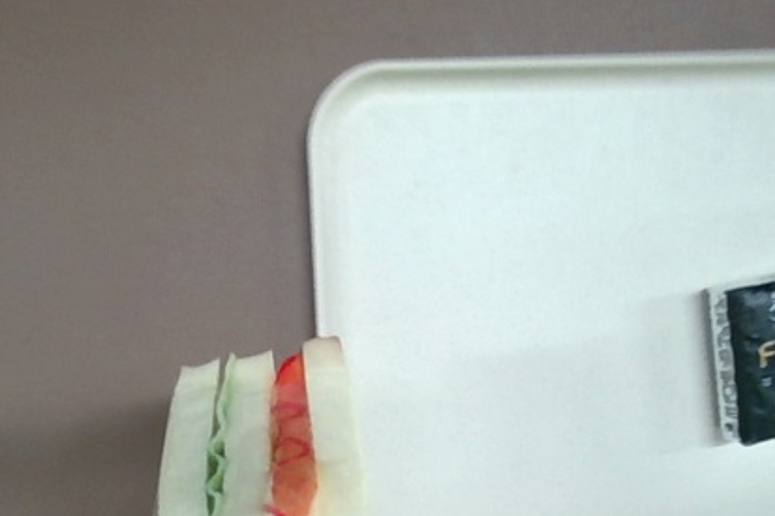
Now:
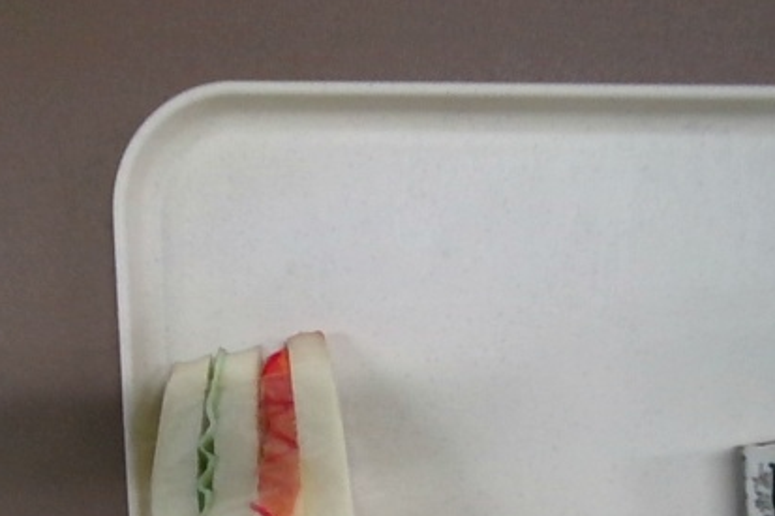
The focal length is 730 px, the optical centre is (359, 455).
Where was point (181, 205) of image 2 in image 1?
[342, 144]
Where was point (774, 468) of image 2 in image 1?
[726, 294]
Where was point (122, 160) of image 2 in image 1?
[305, 115]
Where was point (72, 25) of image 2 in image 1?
[269, 27]
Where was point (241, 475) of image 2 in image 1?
moved
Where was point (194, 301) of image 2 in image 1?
[351, 208]
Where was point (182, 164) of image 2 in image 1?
[343, 117]
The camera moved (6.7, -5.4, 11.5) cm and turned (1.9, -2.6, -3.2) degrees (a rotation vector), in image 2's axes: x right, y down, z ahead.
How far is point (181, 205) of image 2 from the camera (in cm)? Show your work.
Match in image 1: (342, 144)
Lens distortion: small
With the camera's turn undone = (342, 144) rotated by (-1.9, 2.6, 3.2) degrees = (392, 173)
Disparity in x = 392 - 181 = 211 px
Pixels from centre = 392 - 359 = 33 px
Depth = (focal length × move right - pixels from centre × move ahead) / disparity = (730 × 6.7 - 33 × 11.5) / 211 = (4891 - 379.5) / 211 = 4511.5 / 211 = 21.4 cm
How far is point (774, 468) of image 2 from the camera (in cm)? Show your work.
Match in image 1: (726, 294)
Lens distortion: small
With the camera's turn undone = (726, 294) rotated by (-1.9, 2.6, 3.2) degrees = (774, 338)
Disparity in y = 338 - 468 = -130 px
Pixels from centre = 338 - 455 = -117 px
Depth = (focal length × move down - pixels from centre × move ahead) / disparity = (730 × (-5.4) - (-117) × 11.5) / (-130) = (-3942 - (-1345.5)) / (-130) = -2596.5 / (-130) = 20.0 cm
